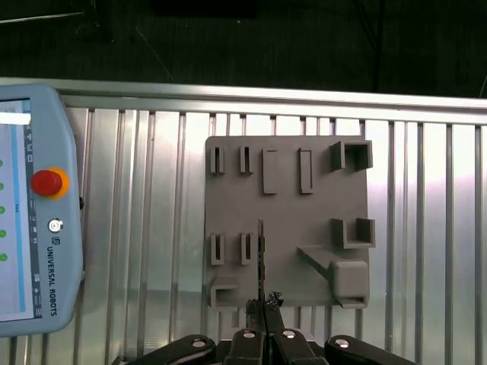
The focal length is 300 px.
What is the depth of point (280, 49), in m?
1.193
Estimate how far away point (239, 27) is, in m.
1.193
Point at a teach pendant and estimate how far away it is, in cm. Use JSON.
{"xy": [38, 213], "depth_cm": 34.7}
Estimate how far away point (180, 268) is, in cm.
38.3
